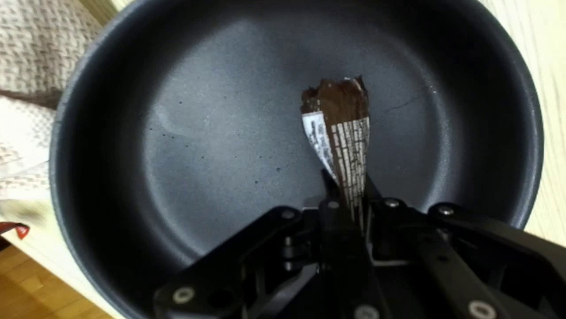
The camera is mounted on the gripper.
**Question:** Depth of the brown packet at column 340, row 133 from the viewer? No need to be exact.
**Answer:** 5 inches

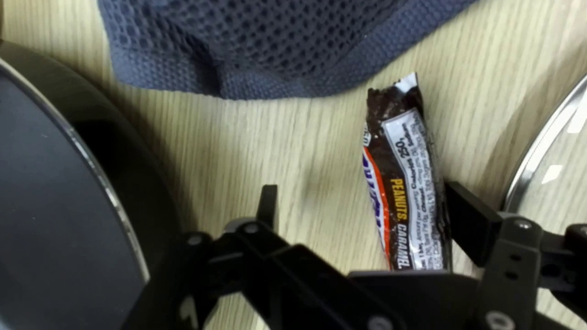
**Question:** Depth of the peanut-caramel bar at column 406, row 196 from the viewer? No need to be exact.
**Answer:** 6 inches

